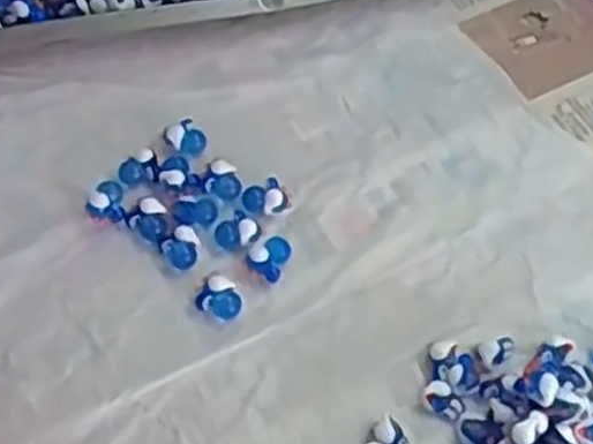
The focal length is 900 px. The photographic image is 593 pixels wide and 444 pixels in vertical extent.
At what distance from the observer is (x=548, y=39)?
1.561 ft

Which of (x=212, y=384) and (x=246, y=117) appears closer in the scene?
(x=212, y=384)

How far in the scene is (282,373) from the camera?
372mm

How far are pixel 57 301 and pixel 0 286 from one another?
25 millimetres

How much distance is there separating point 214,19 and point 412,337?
0.189 m

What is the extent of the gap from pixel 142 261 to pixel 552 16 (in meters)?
0.260

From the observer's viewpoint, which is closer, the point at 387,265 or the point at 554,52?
the point at 387,265

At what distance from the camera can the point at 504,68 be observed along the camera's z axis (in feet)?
1.532

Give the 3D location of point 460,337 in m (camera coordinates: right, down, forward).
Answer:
(0.068, 0.048, 0.385)

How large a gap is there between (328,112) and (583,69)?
0.454 ft

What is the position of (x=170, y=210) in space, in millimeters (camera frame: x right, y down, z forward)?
(-56, -5, 400)

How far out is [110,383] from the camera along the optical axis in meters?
0.362

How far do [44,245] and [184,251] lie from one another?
6.1cm

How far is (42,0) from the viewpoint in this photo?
446mm

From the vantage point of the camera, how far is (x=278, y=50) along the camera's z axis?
45.8cm

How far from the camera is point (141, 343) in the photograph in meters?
0.373

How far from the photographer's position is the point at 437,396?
0.365 metres

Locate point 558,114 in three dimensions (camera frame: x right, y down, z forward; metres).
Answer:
(0.131, -0.054, 0.451)

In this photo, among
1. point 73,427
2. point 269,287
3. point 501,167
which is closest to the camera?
point 73,427

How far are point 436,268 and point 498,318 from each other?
1.32 inches

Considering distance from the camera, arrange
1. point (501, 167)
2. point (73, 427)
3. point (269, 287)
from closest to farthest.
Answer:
1. point (73, 427)
2. point (269, 287)
3. point (501, 167)

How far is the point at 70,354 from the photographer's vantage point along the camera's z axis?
14.58 inches

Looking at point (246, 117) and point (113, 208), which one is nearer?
point (113, 208)
